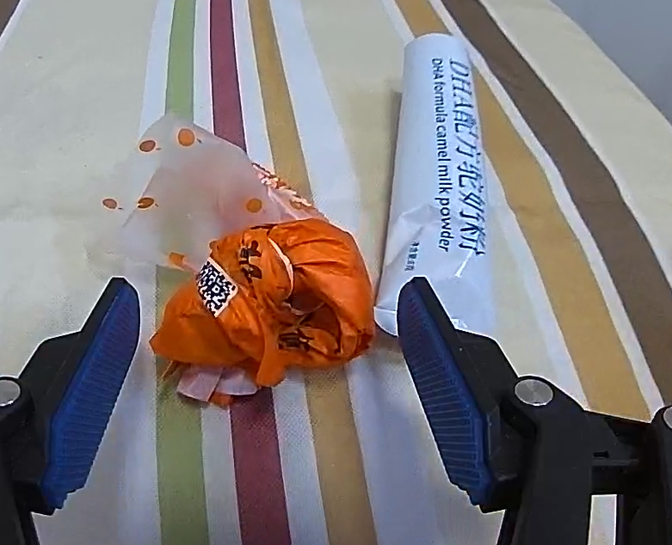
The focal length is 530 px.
Checking: how far is point (443, 105) from my camera right now, in millimeters? Digits only.
=> 182
From this vantage point, how far off is point (531, 394), in millimeters? Digits only.
=> 84
If you measured straight from point (525, 363) to point (177, 455) with a ruler, what would you get, in millimeters? Digits only.
=> 106
From where this photo was taken, how far away is point (601, 42), in millimeters? Digits only.
=> 573
What distance separates point (492, 211) from the camera, in millimeters? Digits only.
=> 195
